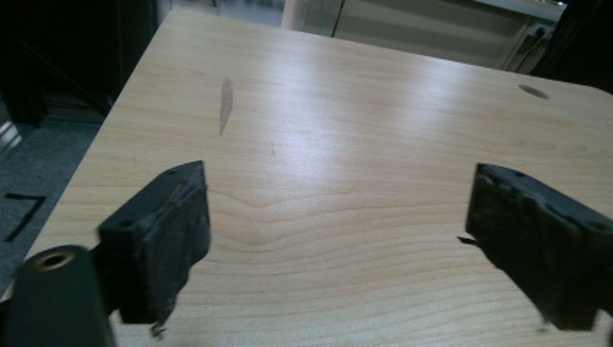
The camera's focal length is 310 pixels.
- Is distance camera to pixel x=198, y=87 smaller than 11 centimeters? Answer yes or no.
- no
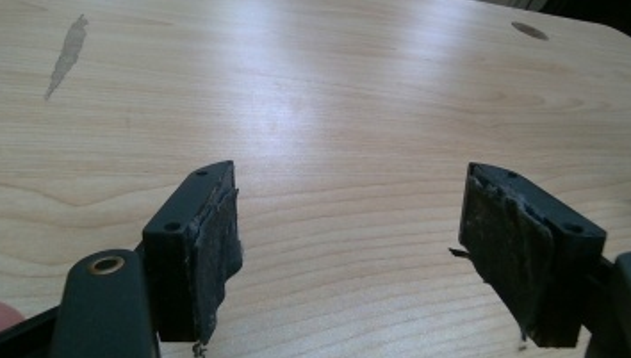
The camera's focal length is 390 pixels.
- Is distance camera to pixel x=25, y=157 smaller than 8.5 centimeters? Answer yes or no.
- no
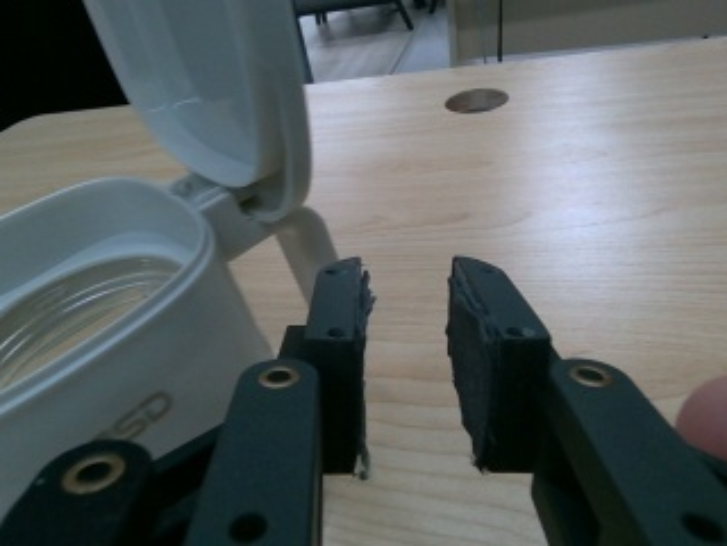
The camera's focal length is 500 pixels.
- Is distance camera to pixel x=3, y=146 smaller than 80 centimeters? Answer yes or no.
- yes
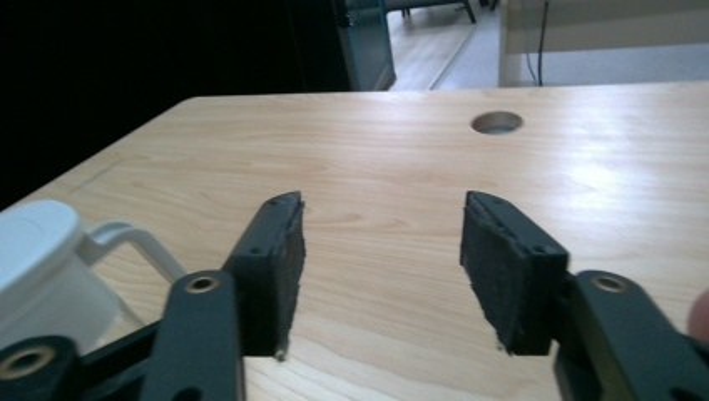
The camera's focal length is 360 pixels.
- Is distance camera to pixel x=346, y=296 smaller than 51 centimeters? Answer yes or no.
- yes
